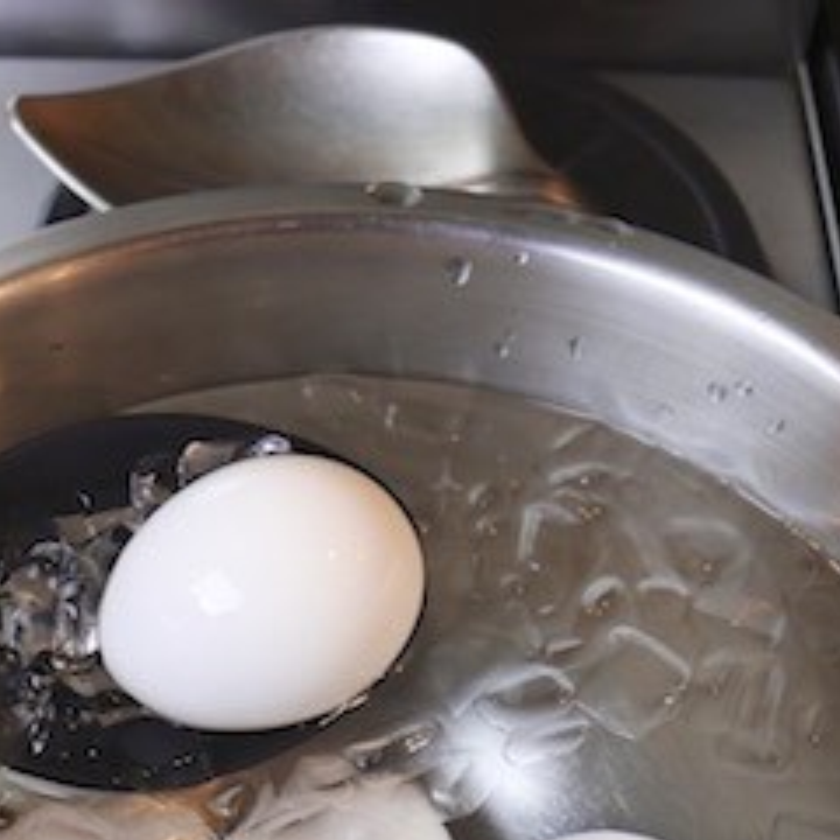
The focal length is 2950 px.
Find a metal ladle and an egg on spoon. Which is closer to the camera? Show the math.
Metal ladle: pixel (292, 124), depth ≈ 60.2 cm
Egg on spoon: pixel (264, 596), depth ≈ 49.6 cm
Depths: 49.6 < 60.2
Answer: egg on spoon
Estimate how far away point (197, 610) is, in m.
0.498
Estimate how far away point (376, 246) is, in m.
0.523
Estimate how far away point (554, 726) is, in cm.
54.4
